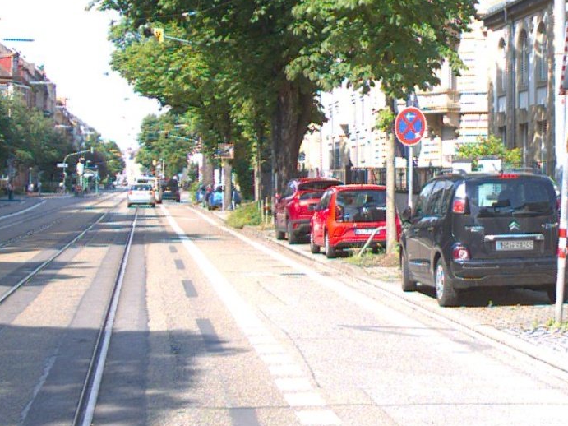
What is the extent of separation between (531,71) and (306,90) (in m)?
12.6

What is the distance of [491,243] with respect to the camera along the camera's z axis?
16441mm

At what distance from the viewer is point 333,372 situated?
11153 mm

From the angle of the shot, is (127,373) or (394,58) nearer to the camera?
(127,373)

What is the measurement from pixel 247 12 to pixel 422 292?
924 inches

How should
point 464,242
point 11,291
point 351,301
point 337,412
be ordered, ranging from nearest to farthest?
1. point 337,412
2. point 464,242
3. point 351,301
4. point 11,291

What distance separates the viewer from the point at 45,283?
21616 mm

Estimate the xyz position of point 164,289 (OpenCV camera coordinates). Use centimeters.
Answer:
(-178, 109, 2026)

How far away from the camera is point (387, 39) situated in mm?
24442

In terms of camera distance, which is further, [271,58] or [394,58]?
[271,58]

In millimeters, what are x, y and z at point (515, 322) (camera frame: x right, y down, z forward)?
(2653, 1207, 15081)

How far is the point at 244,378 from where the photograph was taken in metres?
10.9

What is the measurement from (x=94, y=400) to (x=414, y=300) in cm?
931

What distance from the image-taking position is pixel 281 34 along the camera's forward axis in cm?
3930

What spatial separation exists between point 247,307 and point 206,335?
3503 millimetres

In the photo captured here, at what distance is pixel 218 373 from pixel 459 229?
20.2ft

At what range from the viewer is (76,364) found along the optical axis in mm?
11692

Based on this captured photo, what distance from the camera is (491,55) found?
184ft

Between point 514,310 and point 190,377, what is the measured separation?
6719 millimetres

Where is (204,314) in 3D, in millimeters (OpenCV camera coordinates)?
(-952, 1167, 16255)

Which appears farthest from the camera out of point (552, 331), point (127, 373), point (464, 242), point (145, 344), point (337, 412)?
point (464, 242)

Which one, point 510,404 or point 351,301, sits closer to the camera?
point 510,404

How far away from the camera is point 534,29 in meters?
50.1
